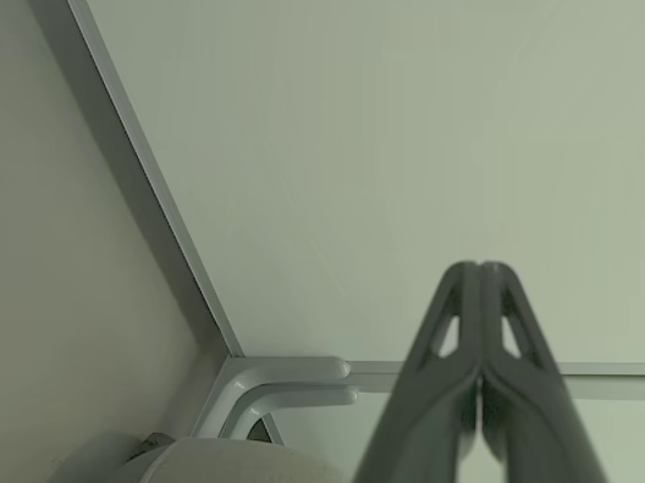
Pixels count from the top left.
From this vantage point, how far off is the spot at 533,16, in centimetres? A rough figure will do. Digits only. 57
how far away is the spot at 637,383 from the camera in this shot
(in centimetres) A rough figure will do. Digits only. 75
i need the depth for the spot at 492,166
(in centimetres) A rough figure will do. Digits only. 66
